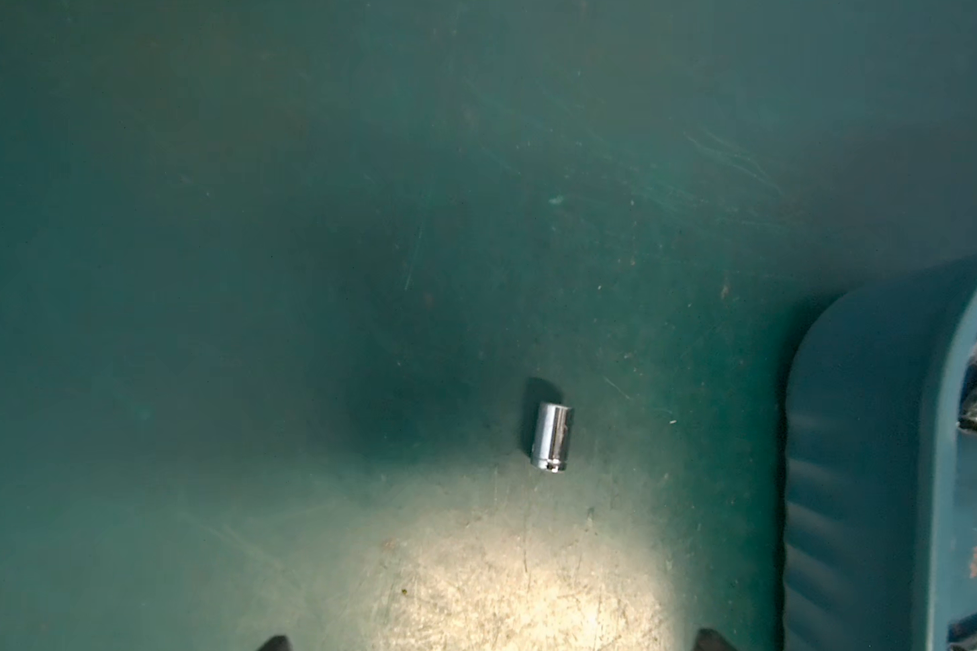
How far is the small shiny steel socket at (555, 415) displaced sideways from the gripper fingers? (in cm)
right by 2.0 cm
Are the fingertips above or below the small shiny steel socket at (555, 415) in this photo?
below
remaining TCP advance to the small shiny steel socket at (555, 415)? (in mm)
63 mm
